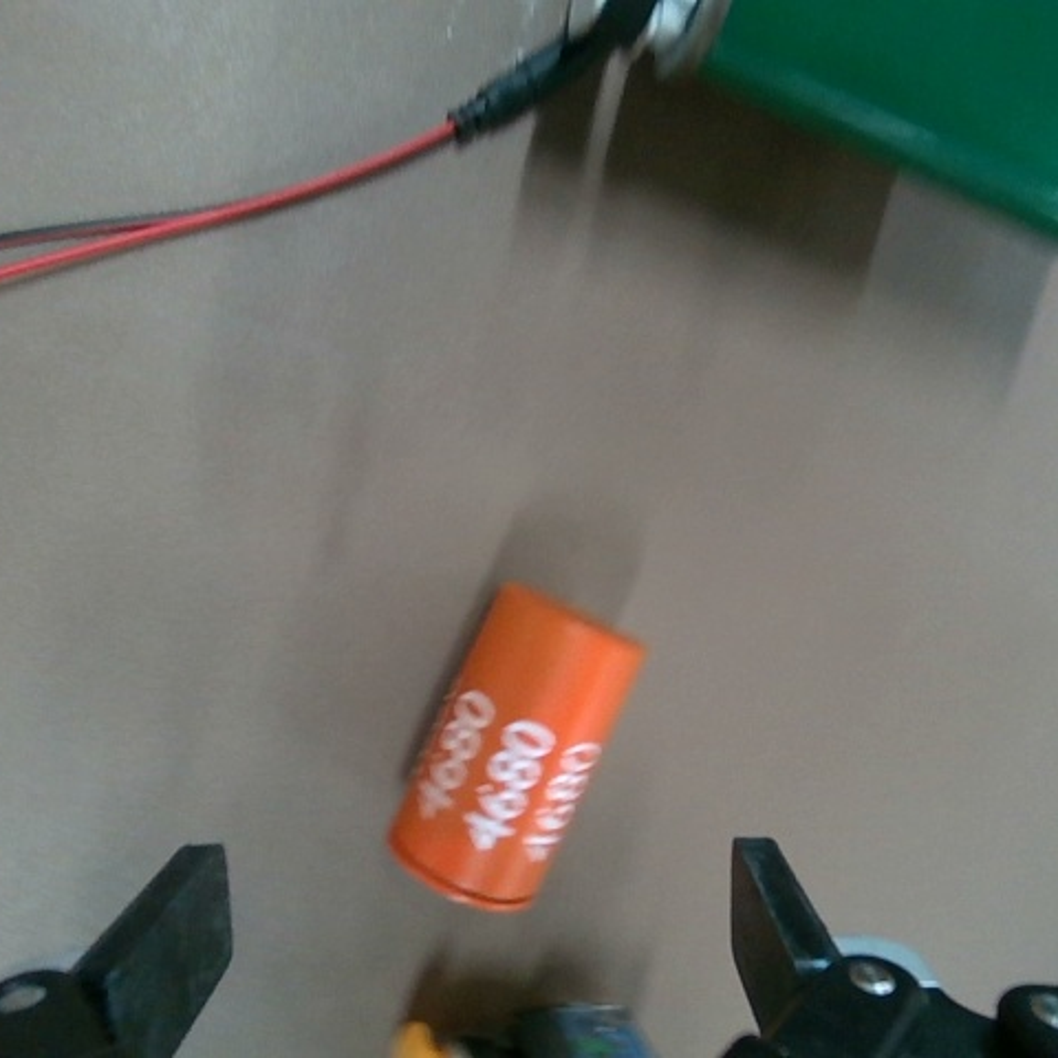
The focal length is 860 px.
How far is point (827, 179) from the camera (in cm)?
26.7
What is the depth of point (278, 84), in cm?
21.7
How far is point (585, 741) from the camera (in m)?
0.228
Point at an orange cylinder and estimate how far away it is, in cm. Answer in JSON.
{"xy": [543, 684], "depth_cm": 22.2}
